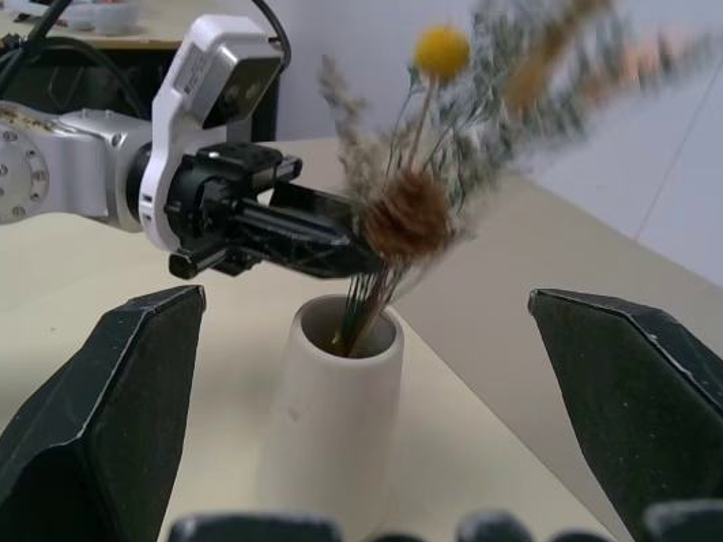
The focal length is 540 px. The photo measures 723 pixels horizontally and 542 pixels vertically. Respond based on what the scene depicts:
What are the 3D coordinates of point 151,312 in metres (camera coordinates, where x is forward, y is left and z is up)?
(0.077, 0.031, -0.006)

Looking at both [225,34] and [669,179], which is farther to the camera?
[669,179]

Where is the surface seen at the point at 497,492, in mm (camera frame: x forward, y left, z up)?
(361, -88, -144)

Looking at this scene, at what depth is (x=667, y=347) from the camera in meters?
0.073

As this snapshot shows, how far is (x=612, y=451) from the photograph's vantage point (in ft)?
0.273

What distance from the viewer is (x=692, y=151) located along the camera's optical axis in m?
0.609

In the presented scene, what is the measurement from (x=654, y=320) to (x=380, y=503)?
27.1cm

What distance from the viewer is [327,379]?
0.251m

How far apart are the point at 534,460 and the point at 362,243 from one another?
244 mm

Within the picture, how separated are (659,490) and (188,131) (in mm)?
233

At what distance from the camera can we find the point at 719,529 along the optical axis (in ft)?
0.164

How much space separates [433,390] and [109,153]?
0.291 metres

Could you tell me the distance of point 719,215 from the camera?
0.602 m

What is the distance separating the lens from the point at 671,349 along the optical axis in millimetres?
72

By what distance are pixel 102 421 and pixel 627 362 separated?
7.0 cm

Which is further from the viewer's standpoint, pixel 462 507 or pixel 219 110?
pixel 462 507

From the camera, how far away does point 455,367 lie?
45.1 cm

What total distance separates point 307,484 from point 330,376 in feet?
0.242

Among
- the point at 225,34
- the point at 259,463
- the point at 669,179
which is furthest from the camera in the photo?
the point at 669,179

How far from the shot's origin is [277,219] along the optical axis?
9.47 inches

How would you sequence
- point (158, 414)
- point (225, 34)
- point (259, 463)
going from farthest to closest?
1. point (259, 463)
2. point (225, 34)
3. point (158, 414)

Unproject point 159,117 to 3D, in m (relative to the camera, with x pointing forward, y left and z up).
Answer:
(0.240, 0.093, 0.071)

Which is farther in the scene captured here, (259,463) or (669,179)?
(669,179)
